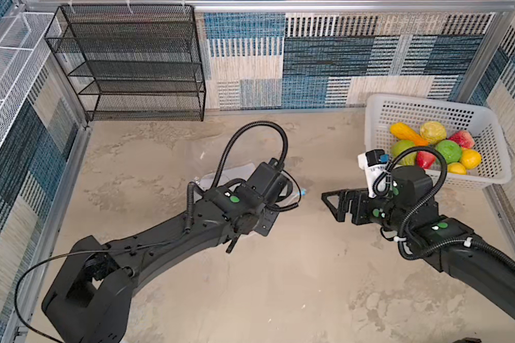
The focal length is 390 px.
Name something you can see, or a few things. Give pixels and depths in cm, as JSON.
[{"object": "black wire shelf rack", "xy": [124, 62], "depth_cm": 111.5}, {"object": "yellow lemon toy", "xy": [470, 158], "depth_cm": 104.2}]
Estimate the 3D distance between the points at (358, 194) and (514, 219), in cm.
54.8
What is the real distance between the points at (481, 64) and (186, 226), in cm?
99.7
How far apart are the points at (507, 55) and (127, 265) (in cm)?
104.9
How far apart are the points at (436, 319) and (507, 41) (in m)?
0.720
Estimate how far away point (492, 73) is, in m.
1.089
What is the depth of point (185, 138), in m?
1.162
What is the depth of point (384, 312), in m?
0.849
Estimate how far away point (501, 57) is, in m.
1.038
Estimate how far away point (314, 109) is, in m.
1.265
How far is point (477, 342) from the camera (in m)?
0.667
